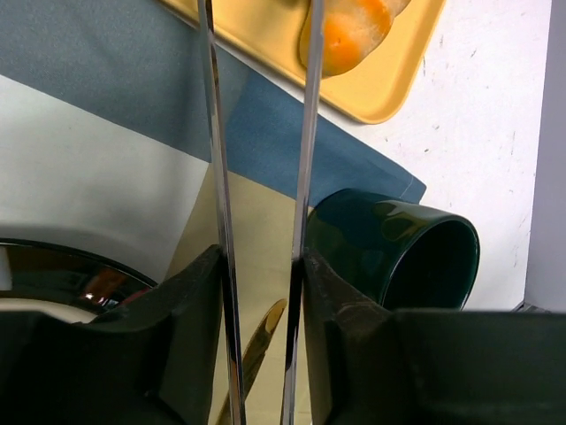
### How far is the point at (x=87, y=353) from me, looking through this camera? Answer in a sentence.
The z-distance from the camera to the point at (x=87, y=353) is 0.046 metres.

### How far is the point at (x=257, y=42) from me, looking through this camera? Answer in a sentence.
The z-distance from the camera to the point at (x=257, y=42) is 0.191 metres.

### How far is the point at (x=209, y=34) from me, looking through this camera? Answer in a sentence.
The z-distance from the camera to the point at (x=209, y=34) is 0.172 metres.

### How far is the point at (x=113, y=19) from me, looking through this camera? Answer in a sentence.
The z-distance from the camera to the point at (x=113, y=19) is 0.154 metres.

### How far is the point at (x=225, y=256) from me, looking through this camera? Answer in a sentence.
The z-distance from the camera to the point at (x=225, y=256) is 0.142 metres.

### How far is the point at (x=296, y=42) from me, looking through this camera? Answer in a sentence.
The z-distance from the camera to the point at (x=296, y=42) is 0.203 metres.

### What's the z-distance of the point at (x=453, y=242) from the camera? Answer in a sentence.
Along the camera's viewing axis, the point at (x=453, y=242) is 0.225 metres out.

